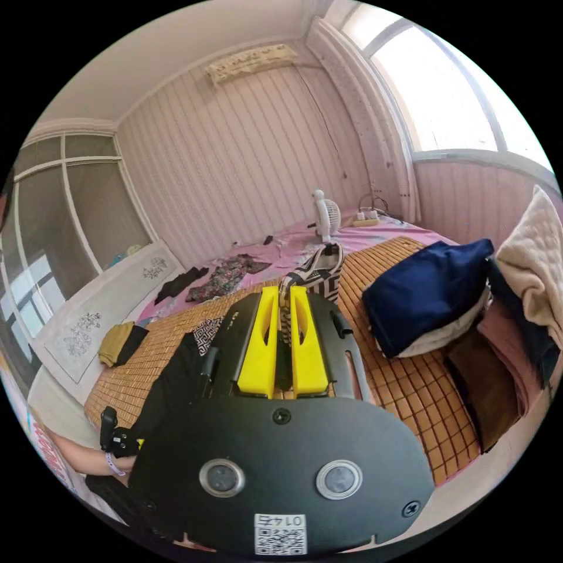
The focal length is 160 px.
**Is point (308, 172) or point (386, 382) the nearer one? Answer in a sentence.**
Point (386, 382) is closer to the camera.

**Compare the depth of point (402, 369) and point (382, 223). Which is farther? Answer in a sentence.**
I think point (382, 223).

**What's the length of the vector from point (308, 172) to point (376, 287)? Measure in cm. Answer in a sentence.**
It's about 155.9 centimetres.

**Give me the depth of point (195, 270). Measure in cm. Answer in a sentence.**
It's 145.4 centimetres away.

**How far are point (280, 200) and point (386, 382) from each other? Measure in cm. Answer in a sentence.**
It's about 171.6 centimetres.

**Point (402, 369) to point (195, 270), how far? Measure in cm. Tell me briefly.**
Around 164.1 centimetres, point to point.

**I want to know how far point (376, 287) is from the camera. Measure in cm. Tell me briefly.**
Maybe 38.3 centimetres.

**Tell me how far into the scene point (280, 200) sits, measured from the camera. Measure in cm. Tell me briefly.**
About 156.8 centimetres from the camera.

